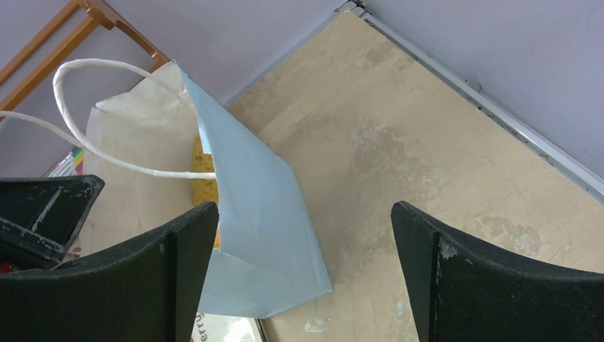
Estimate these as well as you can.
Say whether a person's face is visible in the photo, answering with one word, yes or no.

No

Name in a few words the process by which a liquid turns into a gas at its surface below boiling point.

Evaporation

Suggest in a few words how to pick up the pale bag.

Lift it by its handles.

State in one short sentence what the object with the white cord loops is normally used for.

It is normally used for carrying things.

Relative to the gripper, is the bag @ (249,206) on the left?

Yes

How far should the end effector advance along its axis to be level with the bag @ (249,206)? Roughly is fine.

72 mm

